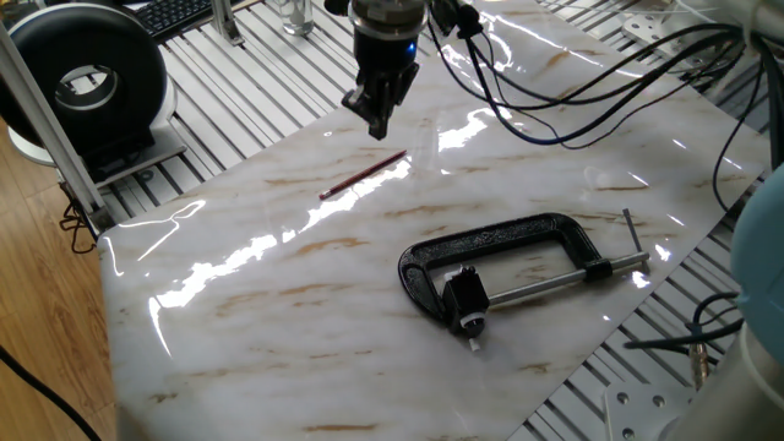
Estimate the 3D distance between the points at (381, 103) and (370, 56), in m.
0.074
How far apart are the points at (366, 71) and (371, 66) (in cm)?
1.0
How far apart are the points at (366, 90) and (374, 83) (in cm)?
1.1
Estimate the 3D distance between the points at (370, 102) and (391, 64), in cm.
8.2
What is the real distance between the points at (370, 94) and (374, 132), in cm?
7.1
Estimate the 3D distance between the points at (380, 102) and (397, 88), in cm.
3.0
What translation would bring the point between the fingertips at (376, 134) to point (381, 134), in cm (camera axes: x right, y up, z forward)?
0.7, -0.2, -1.3
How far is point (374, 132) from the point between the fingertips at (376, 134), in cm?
2.1
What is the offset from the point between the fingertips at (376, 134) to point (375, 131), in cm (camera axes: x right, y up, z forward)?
-0.1, 0.0, -2.1
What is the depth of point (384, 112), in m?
0.724
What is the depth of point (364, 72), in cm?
65.7
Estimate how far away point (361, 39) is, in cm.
63.1
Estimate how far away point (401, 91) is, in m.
0.732
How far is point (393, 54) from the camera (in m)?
0.632
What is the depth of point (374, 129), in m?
0.742
